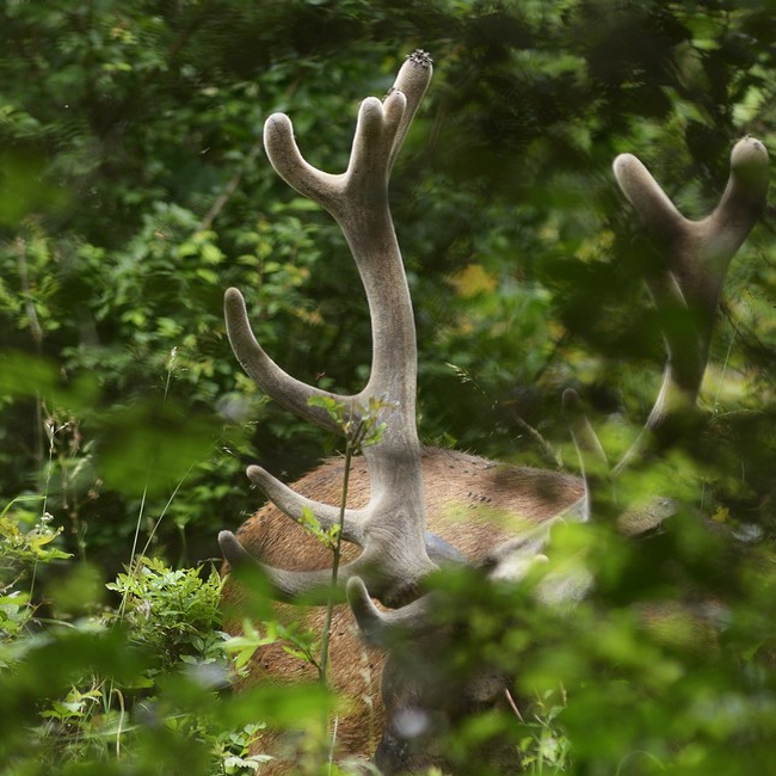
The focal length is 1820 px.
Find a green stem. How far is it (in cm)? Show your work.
Pixel: (334, 570)
Edges: (320, 682), (351, 441)
Span in the image = √((351 − 320)² + (682 − 441)²) = 243 px
True span ≈ 26.1 cm
Distance = focal length × true span ÷ span in the image = 1820 × 26.1 ÷ 243 = 195.5 cm
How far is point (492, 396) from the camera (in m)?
1.697
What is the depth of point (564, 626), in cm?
170.6
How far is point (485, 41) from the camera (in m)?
1.714
